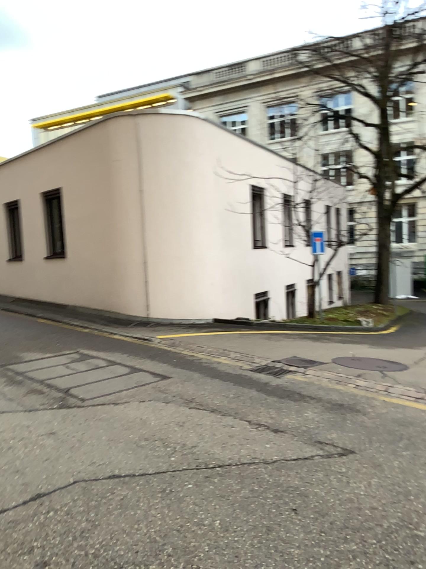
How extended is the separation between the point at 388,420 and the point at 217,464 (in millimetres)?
1774

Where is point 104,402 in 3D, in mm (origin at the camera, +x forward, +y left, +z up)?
(4863, 1116, -1282)

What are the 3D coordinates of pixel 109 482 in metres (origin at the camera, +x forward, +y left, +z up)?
(3.13, 0.69, -1.36)

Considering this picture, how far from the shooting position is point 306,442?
3779mm

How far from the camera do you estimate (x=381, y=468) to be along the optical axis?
327 cm

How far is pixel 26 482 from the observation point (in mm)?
3141

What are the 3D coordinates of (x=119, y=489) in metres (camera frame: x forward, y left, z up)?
(3.04, 0.60, -1.36)

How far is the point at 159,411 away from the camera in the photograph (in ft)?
14.9

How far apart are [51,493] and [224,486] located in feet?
3.63

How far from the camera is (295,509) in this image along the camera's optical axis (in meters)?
2.80

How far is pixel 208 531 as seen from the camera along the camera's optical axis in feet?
8.53

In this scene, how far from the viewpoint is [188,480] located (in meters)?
3.17

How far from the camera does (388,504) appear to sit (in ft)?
9.27

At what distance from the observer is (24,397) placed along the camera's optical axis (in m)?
4.99
